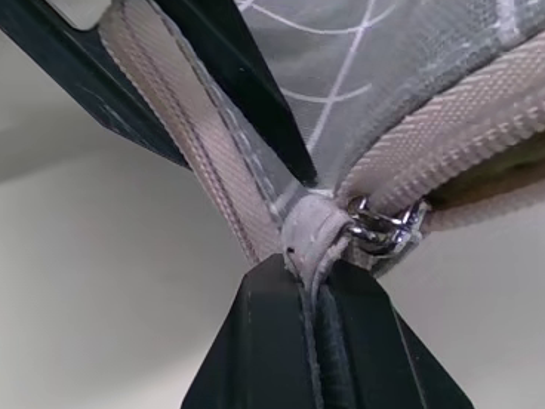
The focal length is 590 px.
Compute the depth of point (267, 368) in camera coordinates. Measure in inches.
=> 2.5 inches
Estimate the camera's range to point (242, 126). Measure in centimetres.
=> 9.7 centimetres
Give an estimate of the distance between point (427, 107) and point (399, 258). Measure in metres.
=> 0.024 metres
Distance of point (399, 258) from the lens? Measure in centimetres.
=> 8.7 centimetres
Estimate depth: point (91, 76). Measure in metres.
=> 0.113 metres
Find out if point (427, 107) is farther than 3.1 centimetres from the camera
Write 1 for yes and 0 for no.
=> 1
